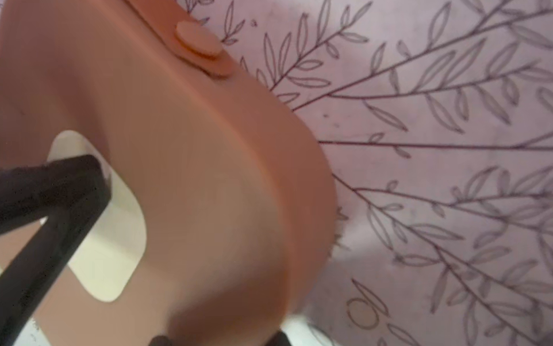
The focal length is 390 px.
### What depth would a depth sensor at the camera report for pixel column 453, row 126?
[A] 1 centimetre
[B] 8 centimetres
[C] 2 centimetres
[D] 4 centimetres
B

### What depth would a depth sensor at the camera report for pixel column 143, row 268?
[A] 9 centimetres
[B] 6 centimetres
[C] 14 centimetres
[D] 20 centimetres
A

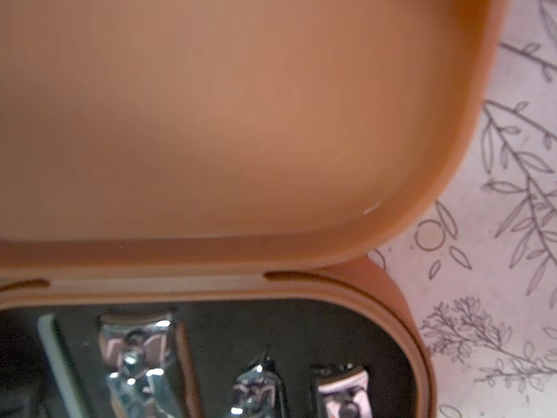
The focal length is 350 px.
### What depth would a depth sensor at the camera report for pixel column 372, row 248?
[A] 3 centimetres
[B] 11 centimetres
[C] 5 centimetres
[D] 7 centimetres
D

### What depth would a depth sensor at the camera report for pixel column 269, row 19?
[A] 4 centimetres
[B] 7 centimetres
B

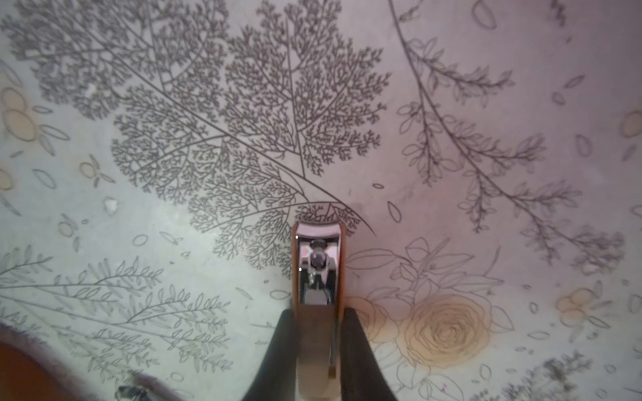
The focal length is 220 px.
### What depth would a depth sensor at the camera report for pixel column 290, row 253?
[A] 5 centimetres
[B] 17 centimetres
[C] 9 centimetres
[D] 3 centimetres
C

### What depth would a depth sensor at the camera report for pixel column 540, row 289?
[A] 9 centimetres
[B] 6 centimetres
A

